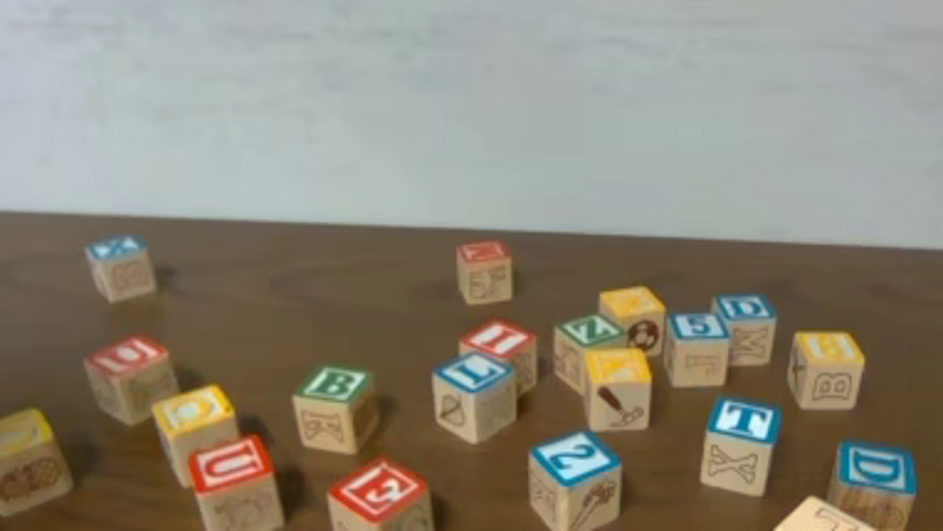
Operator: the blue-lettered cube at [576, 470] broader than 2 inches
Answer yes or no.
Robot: No.
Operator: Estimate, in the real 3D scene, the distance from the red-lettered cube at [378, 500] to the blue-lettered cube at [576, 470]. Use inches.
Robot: Around 3.1 inches.
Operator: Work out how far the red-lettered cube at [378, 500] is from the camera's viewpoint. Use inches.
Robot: Around 12.4 inches.
